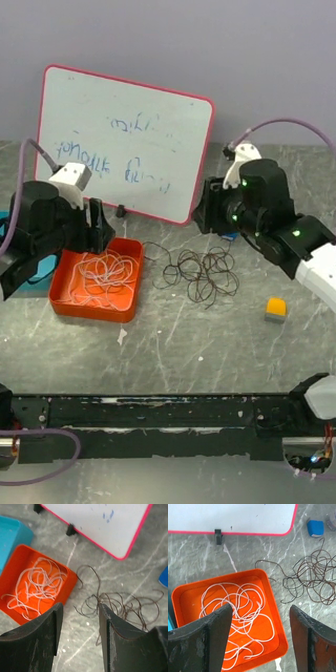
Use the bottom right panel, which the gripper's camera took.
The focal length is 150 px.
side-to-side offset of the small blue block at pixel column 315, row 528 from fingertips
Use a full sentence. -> The lateral move that lines the hand up with the small blue block at pixel column 315, row 528 is 13.8 cm to the right.
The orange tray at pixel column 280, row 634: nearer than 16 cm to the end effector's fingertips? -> no
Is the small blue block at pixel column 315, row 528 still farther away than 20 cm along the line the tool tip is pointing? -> yes
